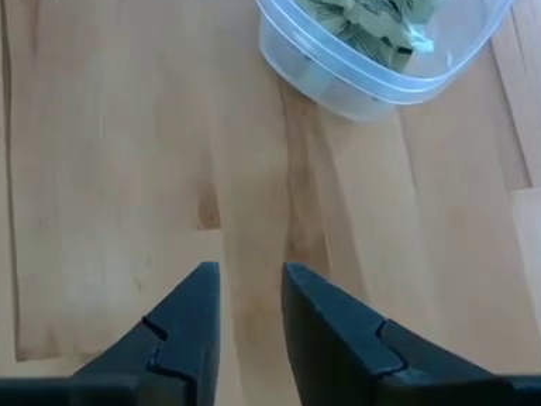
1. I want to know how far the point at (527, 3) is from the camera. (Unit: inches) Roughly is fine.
10 inches.
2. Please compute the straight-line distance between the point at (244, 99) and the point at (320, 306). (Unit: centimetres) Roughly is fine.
14 centimetres.
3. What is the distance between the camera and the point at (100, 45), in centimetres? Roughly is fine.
20 centimetres.
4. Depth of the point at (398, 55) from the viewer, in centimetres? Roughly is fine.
19 centimetres.
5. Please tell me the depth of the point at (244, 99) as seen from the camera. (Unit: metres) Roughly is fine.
0.20 metres.
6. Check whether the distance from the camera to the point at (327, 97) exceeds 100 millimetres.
Yes.
